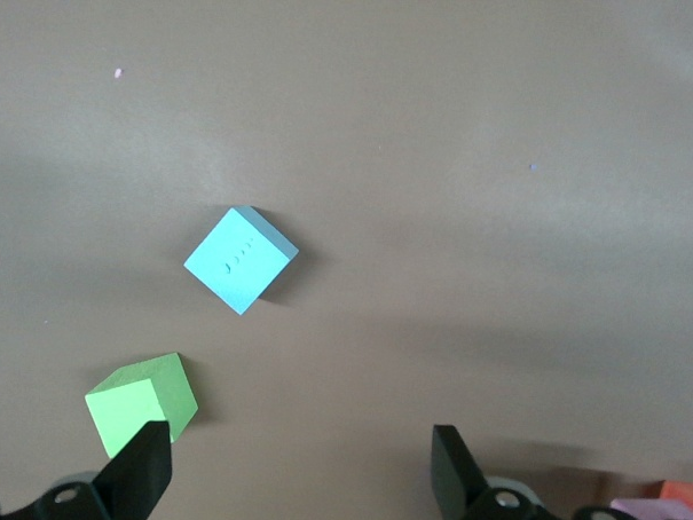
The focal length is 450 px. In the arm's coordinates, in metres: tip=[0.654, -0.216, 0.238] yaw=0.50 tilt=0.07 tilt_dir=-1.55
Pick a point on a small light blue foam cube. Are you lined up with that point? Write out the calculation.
Small light blue foam cube: at (243, 254)
Spot straight below the gripper: (327, 309)
Offset right in the image ~ -0.060 m
Offset up in the image ~ 0.057 m
Image right, in the arm's axes = (cos(yaw), sin(yaw)) = (cos(0.50), sin(0.50)) = (0.878, 0.479)
Image up, in the arm's axes = (-sin(yaw), cos(yaw)) = (-0.479, 0.878)
Move = offset right * image right + offset up * image up = -0.060 * (0.878, 0.479) + 0.057 * (-0.479, 0.878) = (-0.080, 0.021) m
Goal = tip + move = (0.654, -0.216) + (-0.080, 0.021) = (0.574, -0.195) m
Length of the move = sqrt((-0.080)**2 + 0.021**2) = 0.083 m
Lined up (within 0.02 m)? 0.083 >= 0.02, so no
